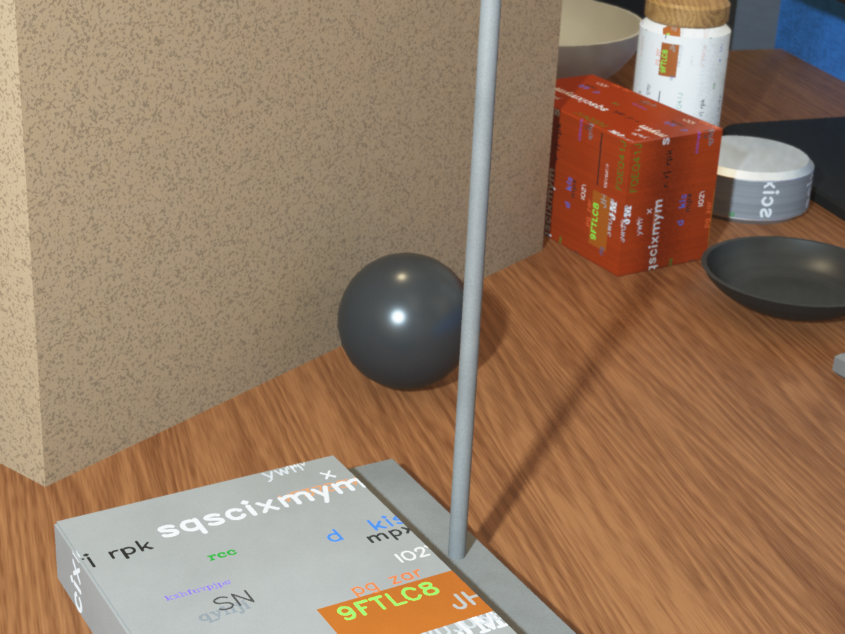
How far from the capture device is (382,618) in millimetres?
547

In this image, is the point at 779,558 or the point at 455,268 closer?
the point at 779,558

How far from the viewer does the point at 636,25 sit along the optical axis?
4.187 feet

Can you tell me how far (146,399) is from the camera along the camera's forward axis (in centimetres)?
70.2

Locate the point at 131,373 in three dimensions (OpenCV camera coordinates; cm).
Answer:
(-12.9, 2.5, 68.9)

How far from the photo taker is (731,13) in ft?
5.075

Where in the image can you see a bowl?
[780, 276]

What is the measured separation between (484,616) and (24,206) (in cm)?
24.2

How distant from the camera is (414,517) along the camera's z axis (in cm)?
63.5

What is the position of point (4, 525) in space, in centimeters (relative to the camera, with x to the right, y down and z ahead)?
(-17.1, 8.5, 63.7)

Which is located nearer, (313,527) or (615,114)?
(313,527)

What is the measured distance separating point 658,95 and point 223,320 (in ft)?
1.456

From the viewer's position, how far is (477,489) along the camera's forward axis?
681 millimetres

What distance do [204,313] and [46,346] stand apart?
9.2 cm

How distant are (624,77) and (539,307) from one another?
0.501 meters

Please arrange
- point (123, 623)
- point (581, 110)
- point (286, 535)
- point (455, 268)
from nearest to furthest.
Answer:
point (123, 623) < point (286, 535) < point (455, 268) < point (581, 110)

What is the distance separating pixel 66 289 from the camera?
64.4 centimetres

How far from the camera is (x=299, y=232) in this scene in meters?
0.754

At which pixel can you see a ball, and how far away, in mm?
[403,320], 726 mm
